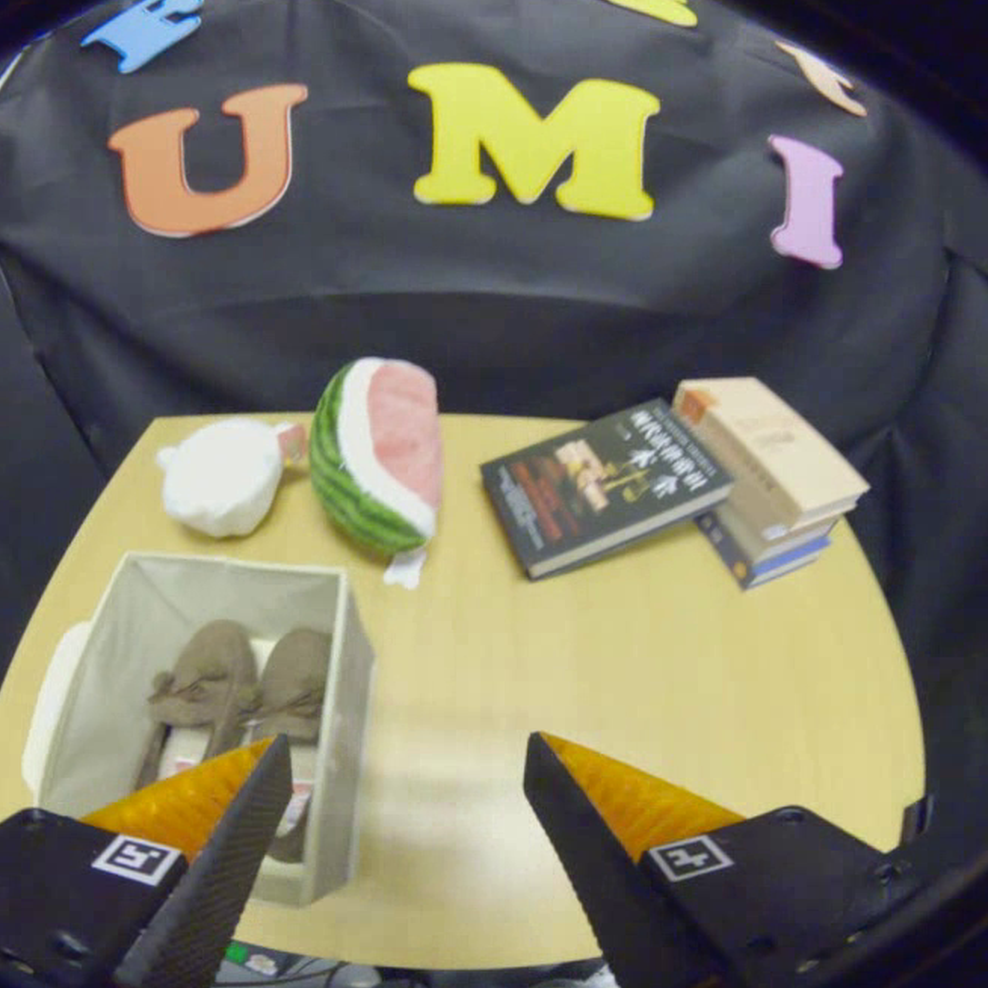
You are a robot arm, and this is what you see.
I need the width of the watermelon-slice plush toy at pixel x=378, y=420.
13.8 cm
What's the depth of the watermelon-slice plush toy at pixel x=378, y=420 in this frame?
50.6 cm
